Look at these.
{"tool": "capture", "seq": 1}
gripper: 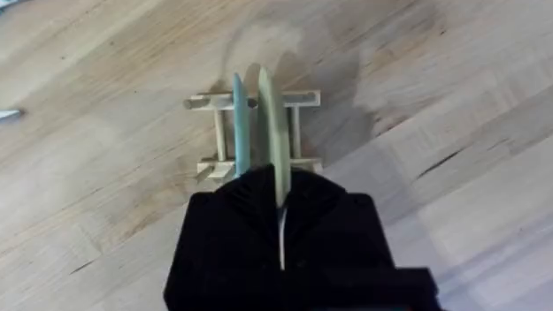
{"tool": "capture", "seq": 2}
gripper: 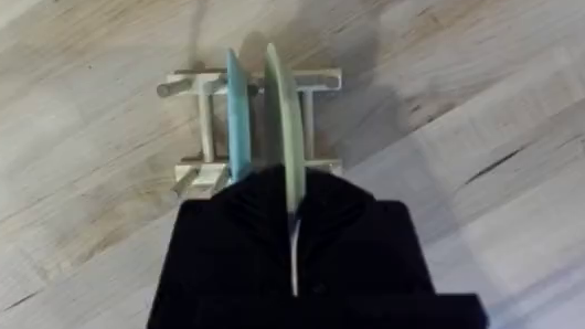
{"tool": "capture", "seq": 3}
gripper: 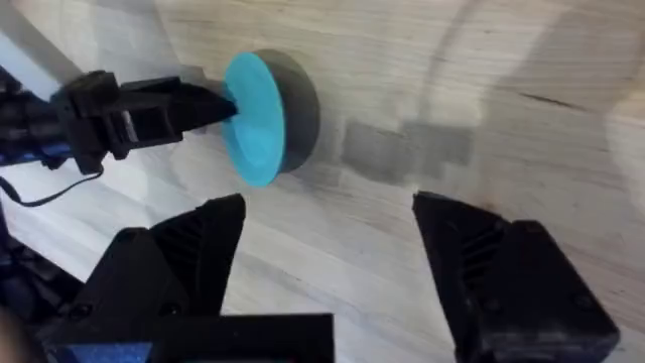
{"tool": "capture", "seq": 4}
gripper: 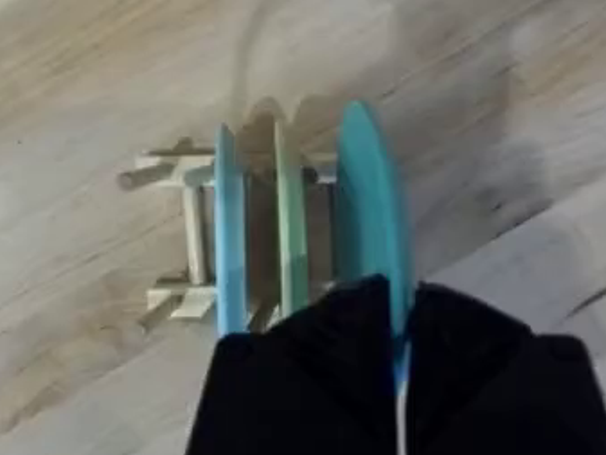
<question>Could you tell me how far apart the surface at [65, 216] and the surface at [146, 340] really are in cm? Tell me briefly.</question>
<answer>I'd say 7.8 centimeters.</answer>
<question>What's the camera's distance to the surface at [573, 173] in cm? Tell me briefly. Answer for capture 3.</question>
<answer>24.0 centimeters, roughly.</answer>
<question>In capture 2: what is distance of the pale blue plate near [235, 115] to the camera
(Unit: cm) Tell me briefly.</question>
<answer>Approximately 21.8 centimeters.</answer>
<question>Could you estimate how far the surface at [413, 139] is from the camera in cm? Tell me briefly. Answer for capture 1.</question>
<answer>It's about 33.3 centimeters away.</answer>
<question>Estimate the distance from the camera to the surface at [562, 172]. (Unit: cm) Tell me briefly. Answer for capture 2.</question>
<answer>32.7 centimeters, roughly.</answer>
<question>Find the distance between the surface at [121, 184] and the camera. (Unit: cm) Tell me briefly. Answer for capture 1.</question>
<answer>Somewhere near 34.9 centimeters.</answer>
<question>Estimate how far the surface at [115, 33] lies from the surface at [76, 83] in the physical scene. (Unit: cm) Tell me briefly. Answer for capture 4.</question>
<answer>I'd say 3.3 centimeters.</answer>
